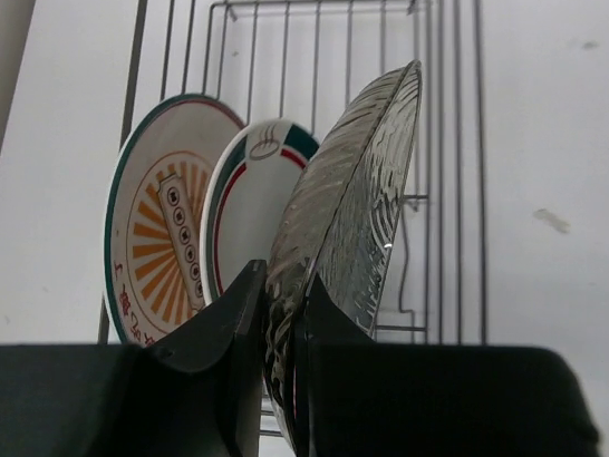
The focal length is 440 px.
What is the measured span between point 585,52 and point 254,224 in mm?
343

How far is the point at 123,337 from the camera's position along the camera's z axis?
21.9 cm

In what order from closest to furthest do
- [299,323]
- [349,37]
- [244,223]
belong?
[299,323], [244,223], [349,37]

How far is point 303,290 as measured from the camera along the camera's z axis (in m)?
0.11

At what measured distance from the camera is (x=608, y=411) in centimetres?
34.7

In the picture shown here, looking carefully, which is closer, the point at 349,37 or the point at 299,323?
the point at 299,323

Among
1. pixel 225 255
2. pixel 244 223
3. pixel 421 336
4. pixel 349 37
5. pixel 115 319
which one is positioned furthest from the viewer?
pixel 349 37

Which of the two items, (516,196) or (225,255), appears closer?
(225,255)

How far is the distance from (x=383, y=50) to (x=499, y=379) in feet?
1.41

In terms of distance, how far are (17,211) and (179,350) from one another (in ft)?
1.49

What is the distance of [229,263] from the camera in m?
0.26

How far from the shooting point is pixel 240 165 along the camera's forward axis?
0.27 metres

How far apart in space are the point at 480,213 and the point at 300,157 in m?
0.17

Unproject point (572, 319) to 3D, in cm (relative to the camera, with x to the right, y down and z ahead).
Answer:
(22.1, 7.5, 36.1)

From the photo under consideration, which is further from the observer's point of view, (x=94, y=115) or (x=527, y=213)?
(x=94, y=115)

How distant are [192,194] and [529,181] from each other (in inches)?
11.27

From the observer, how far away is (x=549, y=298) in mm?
366

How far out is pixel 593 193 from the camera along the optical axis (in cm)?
37.4

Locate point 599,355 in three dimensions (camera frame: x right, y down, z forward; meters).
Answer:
(0.239, 0.103, 0.354)

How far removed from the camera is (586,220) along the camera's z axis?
1.218 ft

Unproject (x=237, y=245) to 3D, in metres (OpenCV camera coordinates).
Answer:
(-0.042, 0.011, 0.271)

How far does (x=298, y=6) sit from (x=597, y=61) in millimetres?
283

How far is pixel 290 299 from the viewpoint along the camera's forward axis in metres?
0.11
